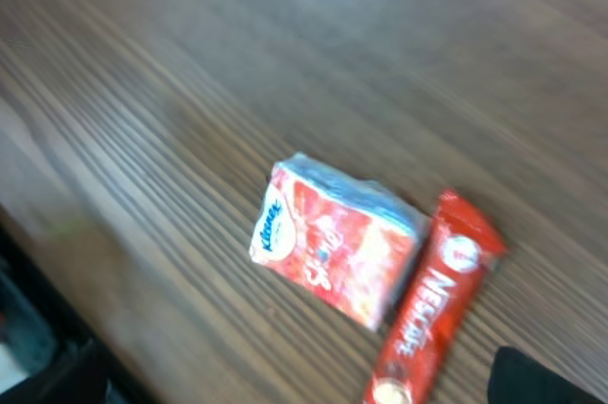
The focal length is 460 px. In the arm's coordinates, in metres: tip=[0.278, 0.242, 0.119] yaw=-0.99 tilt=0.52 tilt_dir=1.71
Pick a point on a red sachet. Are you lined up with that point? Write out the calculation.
Red sachet: at (464, 250)
Where the gripper would land: (424, 231)
Offset right in the image ≈ 0.017 m
Offset up in the image ≈ -0.005 m
Image right, in the arm's axes = (cos(yaw), sin(yaw)) = (cos(-0.99), sin(-0.99)) = (0.549, -0.836)
Image up, in the arm's axes = (-sin(yaw), cos(yaw)) = (0.836, 0.549)
Move = offset right × image right + offset up × image up = 0.017 × (0.549, -0.836) + (-0.005) × (0.836, 0.549) = (0.005, -0.017) m
Target = tip + move = (0.278, 0.242) + (0.005, -0.017) = (0.283, 0.225) m
Distance to move = √(0.005² + (-0.017)²) = 0.018 m
Lined up (within 0.02 m)? 0.018 < 0.02, so yes
